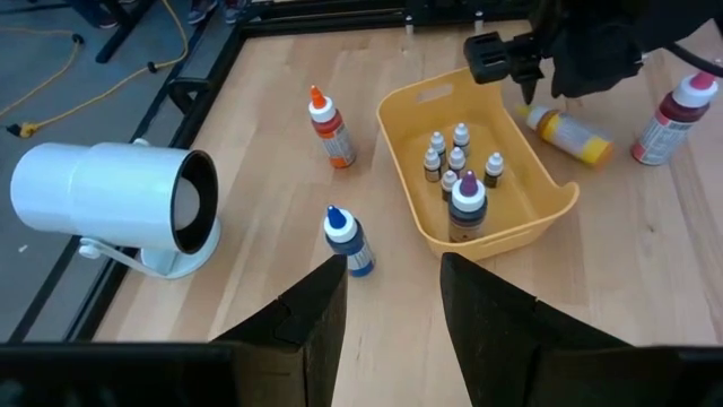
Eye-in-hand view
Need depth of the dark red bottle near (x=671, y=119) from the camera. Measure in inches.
13.5 inches
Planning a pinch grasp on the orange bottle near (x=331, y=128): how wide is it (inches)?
1.3 inches
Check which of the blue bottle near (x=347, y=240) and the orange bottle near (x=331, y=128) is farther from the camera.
the orange bottle
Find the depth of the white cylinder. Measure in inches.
12.9 inches
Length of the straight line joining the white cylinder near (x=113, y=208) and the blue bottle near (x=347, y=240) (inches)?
8.4 inches
